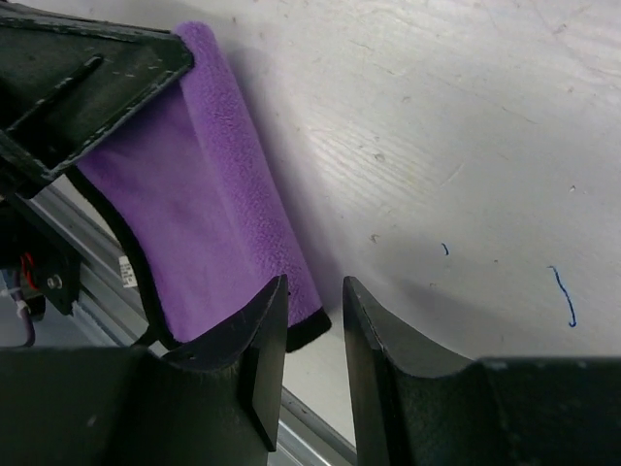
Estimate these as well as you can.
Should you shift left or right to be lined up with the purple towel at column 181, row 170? Left
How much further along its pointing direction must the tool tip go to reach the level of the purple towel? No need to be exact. 8 cm
